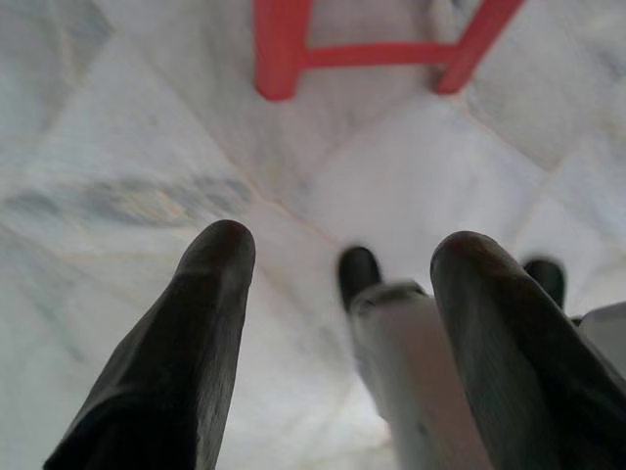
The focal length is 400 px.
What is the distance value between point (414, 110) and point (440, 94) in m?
0.050

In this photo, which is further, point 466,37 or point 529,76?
point 529,76

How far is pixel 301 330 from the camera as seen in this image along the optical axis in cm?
63.3

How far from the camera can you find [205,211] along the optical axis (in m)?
0.621

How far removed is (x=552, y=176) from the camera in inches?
25.48

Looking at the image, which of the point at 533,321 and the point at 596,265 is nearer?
the point at 533,321

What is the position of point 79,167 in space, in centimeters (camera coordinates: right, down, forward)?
(-37.1, -10.2, 61.4)

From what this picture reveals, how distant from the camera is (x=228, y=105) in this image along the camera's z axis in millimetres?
618

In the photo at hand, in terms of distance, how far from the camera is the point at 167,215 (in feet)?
2.033

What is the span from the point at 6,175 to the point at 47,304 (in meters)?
0.211

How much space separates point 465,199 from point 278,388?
0.431 meters

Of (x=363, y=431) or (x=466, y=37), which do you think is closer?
(x=466, y=37)

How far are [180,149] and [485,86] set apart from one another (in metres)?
0.502

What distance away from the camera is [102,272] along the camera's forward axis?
2.034 ft

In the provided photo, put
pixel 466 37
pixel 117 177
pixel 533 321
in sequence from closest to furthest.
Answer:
pixel 533 321 < pixel 466 37 < pixel 117 177

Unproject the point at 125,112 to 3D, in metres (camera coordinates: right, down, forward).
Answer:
(-0.298, -0.189, 0.613)

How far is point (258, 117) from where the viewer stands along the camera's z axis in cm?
62.0

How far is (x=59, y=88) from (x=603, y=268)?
931 mm

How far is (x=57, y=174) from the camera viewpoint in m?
0.613

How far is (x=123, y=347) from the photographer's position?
0.061 m

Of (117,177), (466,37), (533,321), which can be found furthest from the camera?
(117,177)

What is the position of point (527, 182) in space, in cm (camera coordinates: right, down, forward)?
(34.9, -8.3, 64.5)

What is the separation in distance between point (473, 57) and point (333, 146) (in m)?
0.232
